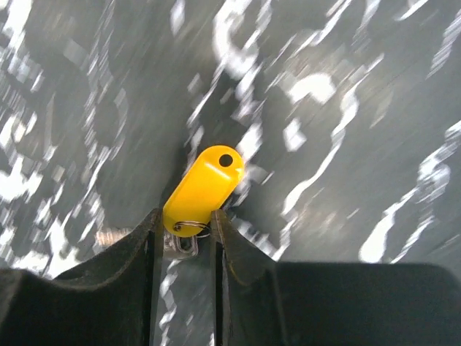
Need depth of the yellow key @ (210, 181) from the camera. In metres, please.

0.136 metres.

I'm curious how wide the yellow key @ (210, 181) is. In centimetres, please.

2.1 centimetres.

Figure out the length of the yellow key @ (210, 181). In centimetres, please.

4.8 centimetres.

